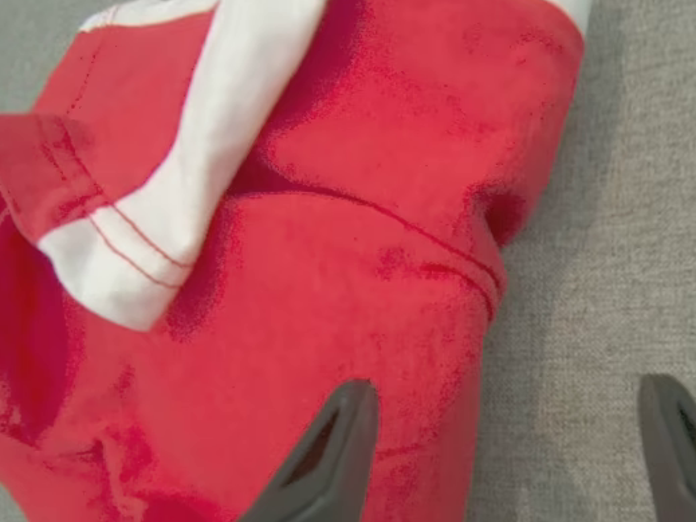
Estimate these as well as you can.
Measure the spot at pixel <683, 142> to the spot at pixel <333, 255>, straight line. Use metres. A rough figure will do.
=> 0.08 meters.
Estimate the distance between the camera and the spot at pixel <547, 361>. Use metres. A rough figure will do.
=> 0.15 meters.
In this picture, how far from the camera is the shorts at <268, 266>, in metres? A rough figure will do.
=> 0.15 meters.
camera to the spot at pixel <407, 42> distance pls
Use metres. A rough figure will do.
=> 0.14 meters.
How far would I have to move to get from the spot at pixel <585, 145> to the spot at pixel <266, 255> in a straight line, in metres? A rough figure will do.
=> 0.08 meters.
